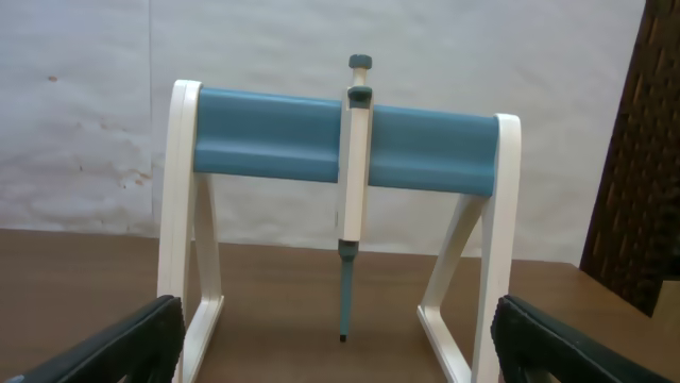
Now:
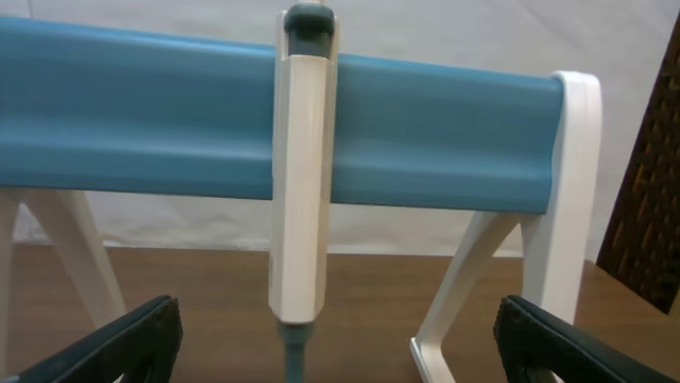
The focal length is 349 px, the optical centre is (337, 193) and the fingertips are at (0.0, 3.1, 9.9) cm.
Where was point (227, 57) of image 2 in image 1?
[316, 107]
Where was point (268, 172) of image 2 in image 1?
[333, 167]
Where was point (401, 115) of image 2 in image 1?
[407, 138]
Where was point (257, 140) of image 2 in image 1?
[328, 150]
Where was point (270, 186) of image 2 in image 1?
[335, 175]
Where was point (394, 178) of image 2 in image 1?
[403, 173]
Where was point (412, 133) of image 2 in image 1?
[413, 148]
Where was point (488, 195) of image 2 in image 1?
[455, 182]
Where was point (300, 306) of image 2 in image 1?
[353, 232]
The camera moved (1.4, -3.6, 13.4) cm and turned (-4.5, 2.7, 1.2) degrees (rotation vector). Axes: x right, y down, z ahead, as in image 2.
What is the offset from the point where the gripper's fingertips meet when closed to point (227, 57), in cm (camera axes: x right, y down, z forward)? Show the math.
Match in image 1: (316, 107)
Lens distortion: small
Corrected for the turn = (316, 107) rotated by (4.5, -2.7, -1.2) degrees = (297, 78)
Disparity in x = 297 - 227 = 70 px
Pixels from centre = 297 - 337 = -40 px
Depth = (focal length * move right - pixels from centre * move ahead) / disparity = (349 * 1.4 - (-40) * 13.4) / 70 = (488.6 - (-536)) / 70 = 1024.6 / 70 = 14.6 cm
Right of the camera = (x - centre x) * depth / focal length = (227 - 337) * 14.6 / 349 = -4.6 cm
Down from the camera = (y - centre y) * depth / focal length = (57 - 193) * 14.6 / 349 = -5.7 cm
From the fingertips = (right, down, depth) - fingertips = (-4.6, -5.7, 14.6) - (0.0, 3.1, 9.9) = (-4.6, -8.8, 4.7) cm
Would the fingertips close on that exact spot? no
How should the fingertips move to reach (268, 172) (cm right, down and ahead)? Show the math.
Match in image 1: (333, 167)
Lens distortion: small
Corrected for the turn = (333, 167) rotated by (4.5, -2.7, -1.2) degrees = (316, 139)
Disparity in x = 316 - 268 = 48 px
Pixels from centre = 316 - 337 = -21 px
Depth = (focal length * move right - pixels from centre * move ahead) / disparity = (349 * 1.4 - (-21) * 13.4) / 48 = (488.6 - (-281.4)) / 48 = 770 / 48 = 16.0 cm
Right of the camera = (x - centre x) * depth / focal length = (268 - 337) * 16.0 / 349 = -3.2 cm
Down from the camera = (y - centre y) * depth / focal length = (172 - 193) * 16.0 / 349 = -1.0 cm
From the fingertips = (right, down, depth) - fingertips = (-3.2, -1.0, 16.0) - (0.0, 3.1, 9.9) = (-3.2, -4.1, 6.1) cm
Would the fingertips close on that exact spot? no
